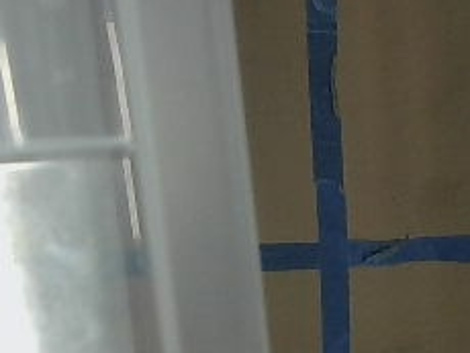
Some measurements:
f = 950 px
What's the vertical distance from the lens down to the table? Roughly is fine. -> 31 cm
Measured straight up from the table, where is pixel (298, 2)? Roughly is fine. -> 0 cm
